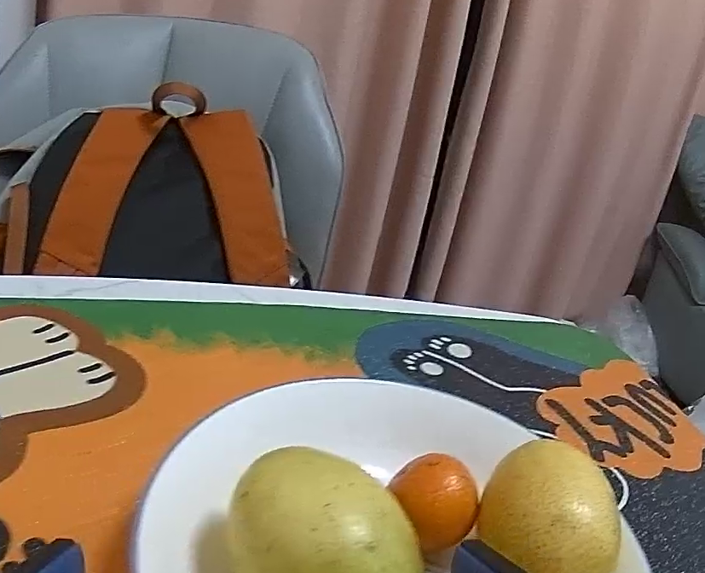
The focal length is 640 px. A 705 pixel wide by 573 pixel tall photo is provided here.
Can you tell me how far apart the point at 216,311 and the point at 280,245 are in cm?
26.3

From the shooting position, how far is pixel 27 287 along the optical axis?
389 mm

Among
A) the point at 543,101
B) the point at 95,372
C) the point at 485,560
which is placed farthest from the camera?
the point at 543,101

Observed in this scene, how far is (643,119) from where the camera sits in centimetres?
172.8

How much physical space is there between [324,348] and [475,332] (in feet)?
0.419

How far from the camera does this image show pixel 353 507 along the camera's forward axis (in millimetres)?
193

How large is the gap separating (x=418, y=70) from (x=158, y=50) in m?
0.849

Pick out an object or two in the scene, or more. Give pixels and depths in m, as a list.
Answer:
- yellow-green fruit [323,531]: 0.185 m
- white plate [361,400]: 0.292 m
- round yellow fruit [549,511]: 0.215 m
- orange-black backpack [141,202]: 0.629 m

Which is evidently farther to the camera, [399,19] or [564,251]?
[564,251]

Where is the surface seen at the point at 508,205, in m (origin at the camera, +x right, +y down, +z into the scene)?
(0.428, -0.228, 1.704)

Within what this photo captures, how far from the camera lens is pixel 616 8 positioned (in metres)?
1.516

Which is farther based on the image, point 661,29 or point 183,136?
point 661,29

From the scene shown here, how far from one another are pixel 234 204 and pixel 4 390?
0.391 m

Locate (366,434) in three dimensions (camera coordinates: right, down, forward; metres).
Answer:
(0.007, 0.067, 0.286)

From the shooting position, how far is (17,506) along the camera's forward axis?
23.0cm

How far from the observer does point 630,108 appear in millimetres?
1695

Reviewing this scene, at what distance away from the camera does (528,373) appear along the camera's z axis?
0.431 m

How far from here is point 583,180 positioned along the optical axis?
69.05 inches
